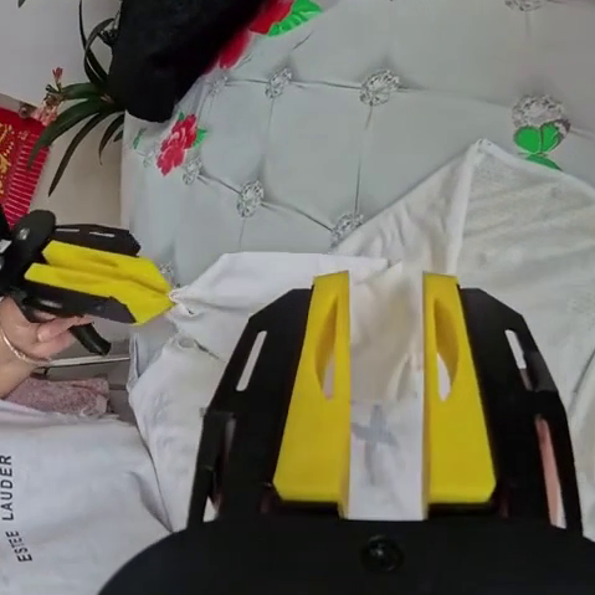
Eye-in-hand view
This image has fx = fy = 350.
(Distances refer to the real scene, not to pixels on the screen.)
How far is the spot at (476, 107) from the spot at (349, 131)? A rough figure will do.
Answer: Approximately 10 cm.
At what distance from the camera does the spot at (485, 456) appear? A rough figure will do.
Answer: Approximately 6 cm.
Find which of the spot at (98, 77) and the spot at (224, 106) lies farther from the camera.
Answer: The spot at (98, 77).
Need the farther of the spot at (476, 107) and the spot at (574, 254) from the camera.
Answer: The spot at (476, 107).
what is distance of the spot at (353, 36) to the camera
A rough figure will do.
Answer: Approximately 26 cm.
